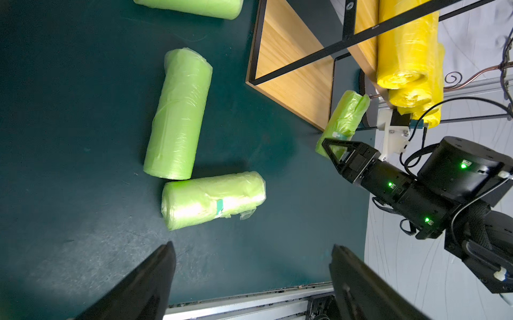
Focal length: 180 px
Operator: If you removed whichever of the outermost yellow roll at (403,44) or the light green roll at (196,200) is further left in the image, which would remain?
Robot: The outermost yellow roll
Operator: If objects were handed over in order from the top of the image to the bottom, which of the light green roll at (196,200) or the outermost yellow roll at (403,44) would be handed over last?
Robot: The light green roll
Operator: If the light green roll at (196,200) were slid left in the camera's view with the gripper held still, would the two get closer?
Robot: No
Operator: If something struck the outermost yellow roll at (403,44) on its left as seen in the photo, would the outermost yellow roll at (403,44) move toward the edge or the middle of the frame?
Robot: The edge
